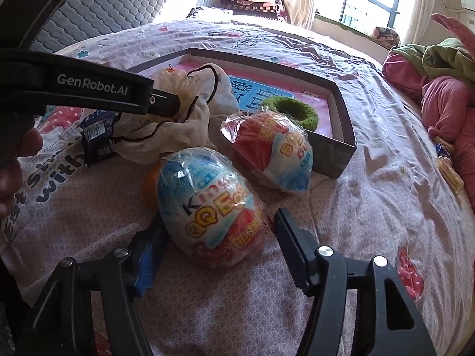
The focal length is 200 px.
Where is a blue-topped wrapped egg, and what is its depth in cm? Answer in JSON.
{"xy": [213, 206], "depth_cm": 8.7}
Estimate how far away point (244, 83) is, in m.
0.303
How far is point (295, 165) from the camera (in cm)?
12.5
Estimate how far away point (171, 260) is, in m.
0.109
